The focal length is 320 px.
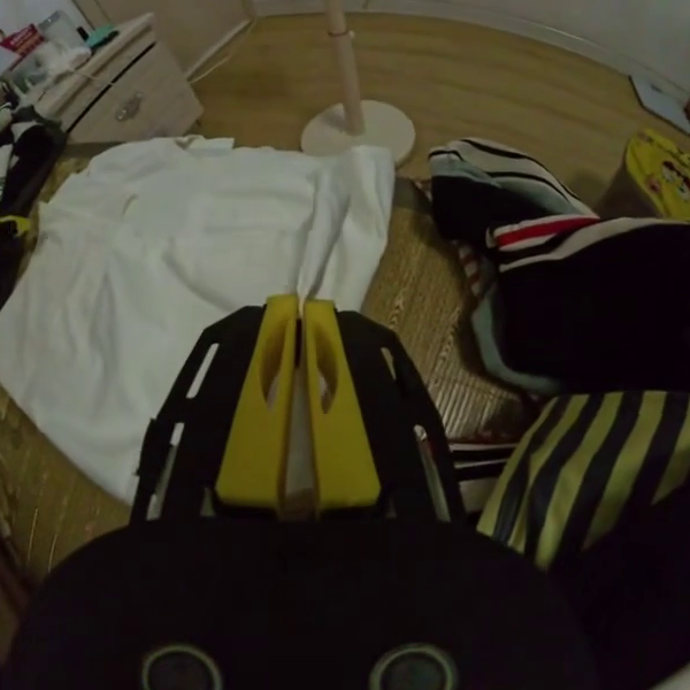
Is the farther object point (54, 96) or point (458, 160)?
point (54, 96)

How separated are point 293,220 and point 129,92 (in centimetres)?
124.3

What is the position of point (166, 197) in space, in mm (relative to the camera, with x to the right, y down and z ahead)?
(-291, -240, 443)

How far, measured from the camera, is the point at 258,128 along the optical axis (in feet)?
4.209

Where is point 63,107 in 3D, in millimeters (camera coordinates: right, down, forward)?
(-983, -826, 661)

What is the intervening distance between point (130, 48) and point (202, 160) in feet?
3.574

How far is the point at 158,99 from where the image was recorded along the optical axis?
3.278 feet

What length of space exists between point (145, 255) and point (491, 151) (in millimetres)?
528

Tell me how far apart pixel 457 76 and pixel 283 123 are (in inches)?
37.31

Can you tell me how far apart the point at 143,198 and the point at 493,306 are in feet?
1.840

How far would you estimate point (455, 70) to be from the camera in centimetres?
128.0

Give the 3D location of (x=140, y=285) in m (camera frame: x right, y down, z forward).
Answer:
(-0.303, -0.084, 0.416)

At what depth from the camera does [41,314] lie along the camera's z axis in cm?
43.2

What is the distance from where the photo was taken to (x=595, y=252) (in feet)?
0.802

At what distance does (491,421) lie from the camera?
34.6 centimetres

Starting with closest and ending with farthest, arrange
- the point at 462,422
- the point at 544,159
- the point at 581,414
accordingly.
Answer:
the point at 581,414 → the point at 462,422 → the point at 544,159

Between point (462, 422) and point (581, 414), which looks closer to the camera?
point (581, 414)

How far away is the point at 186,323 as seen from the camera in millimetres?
391

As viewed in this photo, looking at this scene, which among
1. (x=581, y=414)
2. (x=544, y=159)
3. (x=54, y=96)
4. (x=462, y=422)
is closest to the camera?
(x=581, y=414)

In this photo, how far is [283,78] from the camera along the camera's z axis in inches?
54.24

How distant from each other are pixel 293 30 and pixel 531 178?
2377 mm

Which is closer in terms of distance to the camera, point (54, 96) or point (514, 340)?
point (514, 340)

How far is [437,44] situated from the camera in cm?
136.3
